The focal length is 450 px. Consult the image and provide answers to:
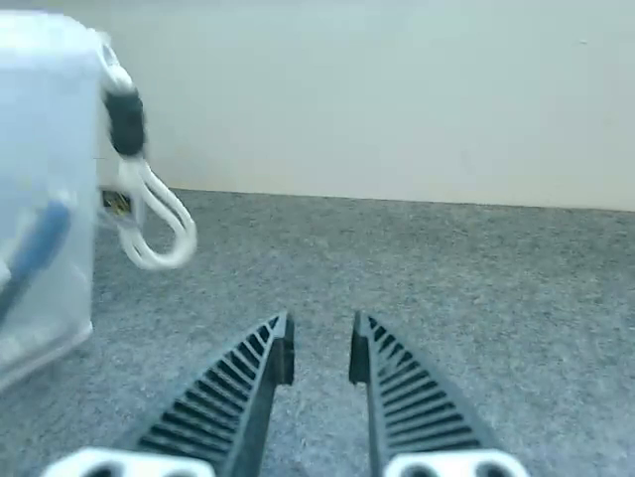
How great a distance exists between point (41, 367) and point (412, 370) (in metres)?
0.329

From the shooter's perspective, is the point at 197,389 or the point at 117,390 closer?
the point at 197,389

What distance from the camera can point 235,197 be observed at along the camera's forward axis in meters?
0.535

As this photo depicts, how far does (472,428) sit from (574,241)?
1.256 feet

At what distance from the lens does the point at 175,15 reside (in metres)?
0.441

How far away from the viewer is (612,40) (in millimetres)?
375

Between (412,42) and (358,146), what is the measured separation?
115mm

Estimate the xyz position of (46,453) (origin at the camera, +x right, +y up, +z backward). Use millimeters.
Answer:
(-170, -129, -268)

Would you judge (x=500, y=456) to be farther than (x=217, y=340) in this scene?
No

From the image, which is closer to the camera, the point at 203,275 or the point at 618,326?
the point at 618,326

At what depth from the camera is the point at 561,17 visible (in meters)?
0.374

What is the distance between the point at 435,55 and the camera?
16.23 inches

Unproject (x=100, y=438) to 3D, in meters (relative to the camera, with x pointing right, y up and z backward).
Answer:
(-0.139, -0.122, -0.274)

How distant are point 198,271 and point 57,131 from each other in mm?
214

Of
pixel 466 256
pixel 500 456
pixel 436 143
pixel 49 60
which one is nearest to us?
pixel 500 456

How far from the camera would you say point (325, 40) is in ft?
1.395

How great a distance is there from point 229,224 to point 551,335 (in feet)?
1.058

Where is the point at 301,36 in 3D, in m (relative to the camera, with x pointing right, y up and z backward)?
(-0.027, 0.193, -0.428)

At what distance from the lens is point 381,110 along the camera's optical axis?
45.2cm

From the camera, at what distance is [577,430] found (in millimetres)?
253

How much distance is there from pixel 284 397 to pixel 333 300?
97 millimetres

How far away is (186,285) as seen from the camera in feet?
1.302

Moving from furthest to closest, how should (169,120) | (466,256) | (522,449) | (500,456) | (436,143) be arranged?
1. (169,120)
2. (436,143)
3. (466,256)
4. (522,449)
5. (500,456)
